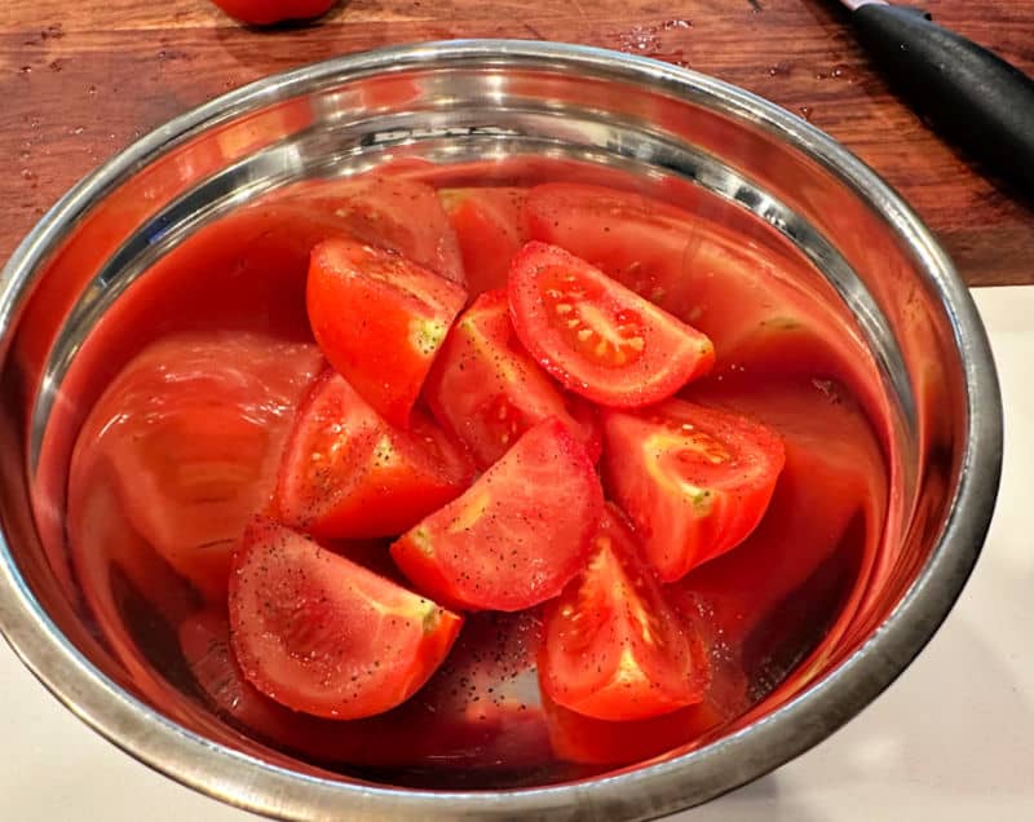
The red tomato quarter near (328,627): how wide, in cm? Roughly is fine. 4 cm
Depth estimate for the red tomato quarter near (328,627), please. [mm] 365 mm
